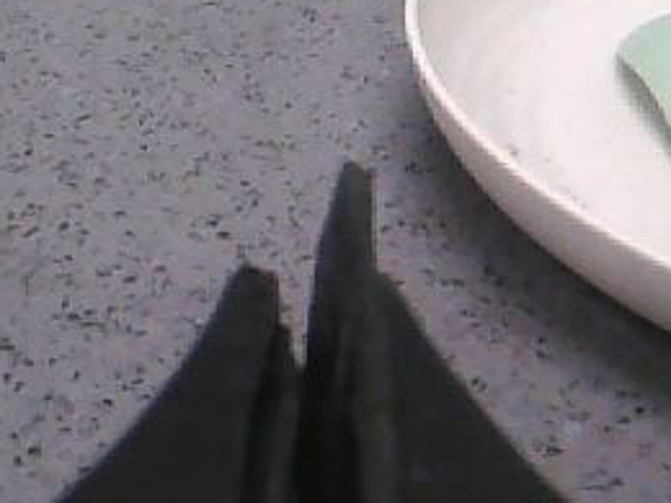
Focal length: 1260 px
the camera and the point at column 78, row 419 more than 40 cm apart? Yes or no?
No.
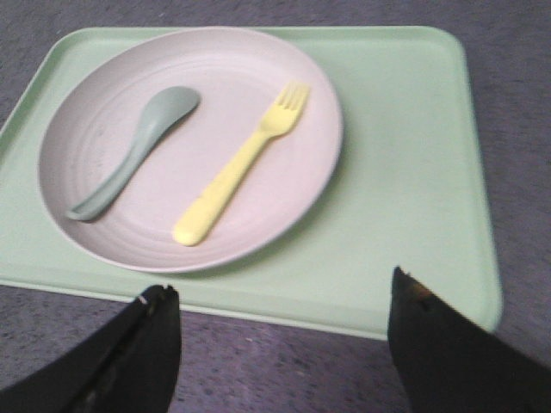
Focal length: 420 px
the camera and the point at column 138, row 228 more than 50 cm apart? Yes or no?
No.
